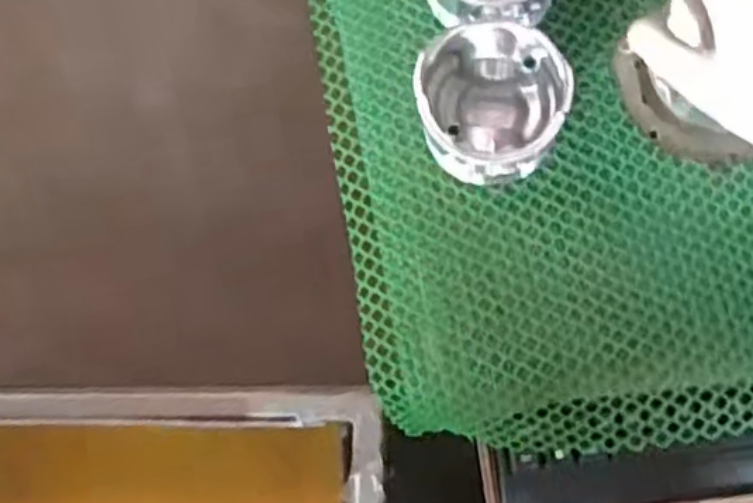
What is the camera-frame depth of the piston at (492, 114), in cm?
53.8
